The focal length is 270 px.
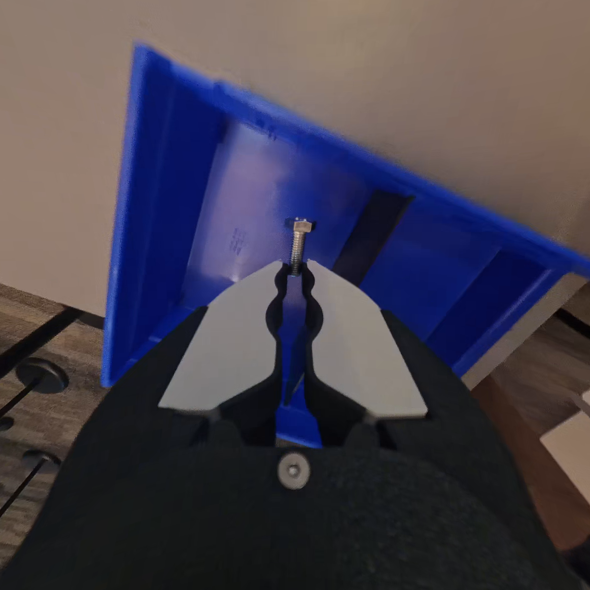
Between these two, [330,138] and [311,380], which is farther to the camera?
[330,138]

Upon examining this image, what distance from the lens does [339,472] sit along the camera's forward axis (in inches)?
1.99

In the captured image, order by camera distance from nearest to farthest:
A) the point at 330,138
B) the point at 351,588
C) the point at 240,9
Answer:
1. the point at 351,588
2. the point at 330,138
3. the point at 240,9

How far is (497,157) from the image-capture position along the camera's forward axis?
8.19 inches

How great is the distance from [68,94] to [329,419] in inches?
11.14

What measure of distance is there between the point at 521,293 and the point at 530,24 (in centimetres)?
18.2

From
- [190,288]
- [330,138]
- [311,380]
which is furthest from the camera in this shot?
[190,288]

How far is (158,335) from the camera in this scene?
249 mm

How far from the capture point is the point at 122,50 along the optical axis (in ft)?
0.599

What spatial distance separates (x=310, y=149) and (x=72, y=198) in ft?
0.703

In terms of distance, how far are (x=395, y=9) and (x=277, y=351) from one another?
22.9 centimetres

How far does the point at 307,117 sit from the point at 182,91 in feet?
0.319

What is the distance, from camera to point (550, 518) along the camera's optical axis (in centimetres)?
35.3

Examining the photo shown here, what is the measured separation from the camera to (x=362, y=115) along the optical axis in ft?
0.648

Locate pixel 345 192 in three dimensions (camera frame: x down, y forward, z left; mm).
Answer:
(-86, 221, -42)

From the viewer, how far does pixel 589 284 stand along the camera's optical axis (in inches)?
40.39

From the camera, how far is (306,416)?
249mm

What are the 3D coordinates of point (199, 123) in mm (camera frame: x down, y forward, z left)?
(-109, 168, 60)

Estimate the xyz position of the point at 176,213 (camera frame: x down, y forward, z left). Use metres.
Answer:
(-0.058, 0.192, 0.085)

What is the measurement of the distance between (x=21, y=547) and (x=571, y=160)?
340 millimetres

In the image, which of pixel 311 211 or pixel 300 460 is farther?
pixel 311 211

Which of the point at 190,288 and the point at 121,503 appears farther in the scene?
the point at 190,288

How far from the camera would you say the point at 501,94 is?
187 mm
